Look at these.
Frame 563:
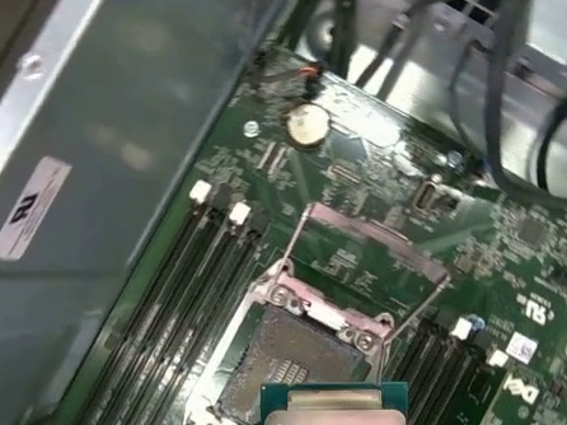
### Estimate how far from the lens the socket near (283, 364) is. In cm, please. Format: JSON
{"value_cm": 23.7}

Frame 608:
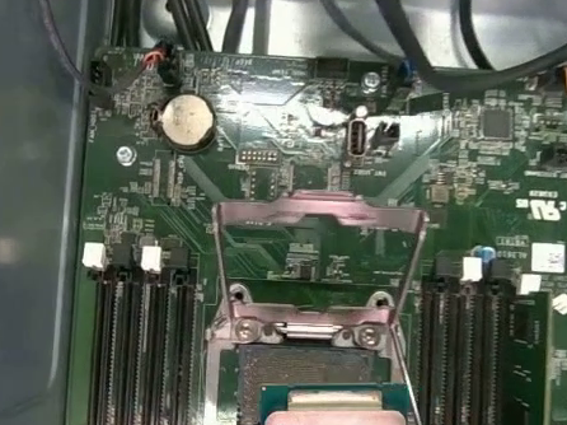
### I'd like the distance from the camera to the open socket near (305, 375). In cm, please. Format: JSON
{"value_cm": 18.6}

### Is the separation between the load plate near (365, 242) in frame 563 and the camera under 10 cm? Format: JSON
{"value": false}

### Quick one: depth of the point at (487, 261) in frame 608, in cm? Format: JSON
{"value_cm": 18.7}

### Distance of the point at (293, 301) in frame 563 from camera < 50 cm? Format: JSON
{"value": true}

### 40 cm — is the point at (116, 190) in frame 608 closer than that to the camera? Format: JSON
{"value": true}

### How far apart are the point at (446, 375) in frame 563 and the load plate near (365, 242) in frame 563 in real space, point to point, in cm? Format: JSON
{"value_cm": 7.6}

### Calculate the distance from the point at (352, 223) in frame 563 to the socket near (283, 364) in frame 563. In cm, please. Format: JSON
{"value_cm": 7.7}

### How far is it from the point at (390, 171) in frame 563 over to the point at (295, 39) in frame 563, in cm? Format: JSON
{"value_cm": 8.9}

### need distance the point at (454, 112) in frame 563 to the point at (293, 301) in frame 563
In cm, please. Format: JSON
{"value_cm": 13.3}

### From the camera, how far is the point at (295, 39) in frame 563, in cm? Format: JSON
{"value_cm": 27.7}

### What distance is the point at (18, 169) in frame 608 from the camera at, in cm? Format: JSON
{"value_cm": 16.3}

